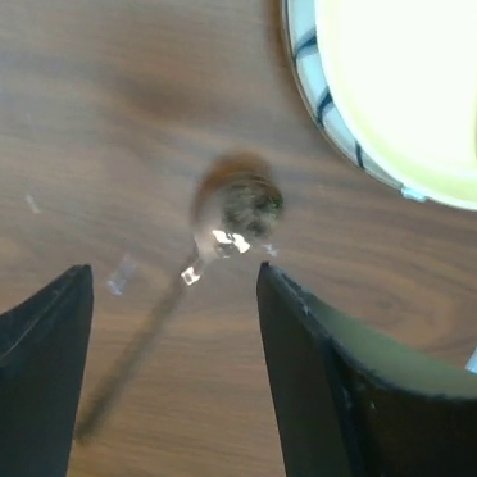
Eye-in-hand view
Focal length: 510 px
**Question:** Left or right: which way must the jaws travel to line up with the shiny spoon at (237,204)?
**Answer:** Right.

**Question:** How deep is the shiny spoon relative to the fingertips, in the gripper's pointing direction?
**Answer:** Approx. 90 millimetres.

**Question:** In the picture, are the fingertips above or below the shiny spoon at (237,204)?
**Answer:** Below.

